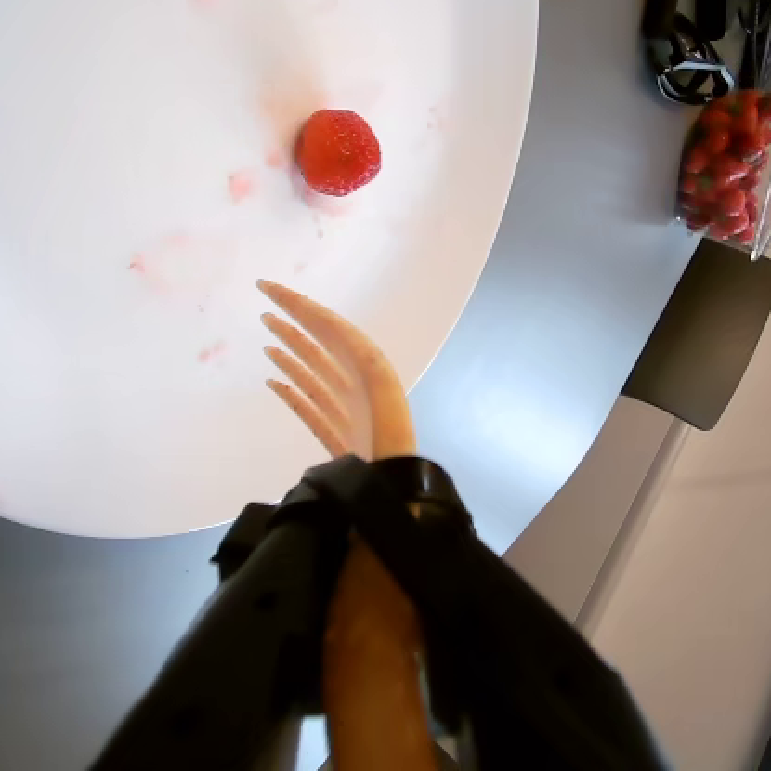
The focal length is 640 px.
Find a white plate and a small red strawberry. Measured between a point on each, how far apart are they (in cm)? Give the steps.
White plate: pixel (51, 346), depth ≈ 16.3 cm
Small red strawberry: pixel (340, 153), depth ≈ 20.8 cm
Difference in the image plane ≈ 9.4 cm
Depth difference = 20.8 - 16.3 = 4.5 cm
Total distance = √(difference in the image plane² + depth difference²) = √(9.4² + 4.5²) = 10.4 cm
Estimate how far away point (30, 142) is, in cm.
14.5
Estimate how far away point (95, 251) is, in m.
0.166
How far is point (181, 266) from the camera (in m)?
0.188
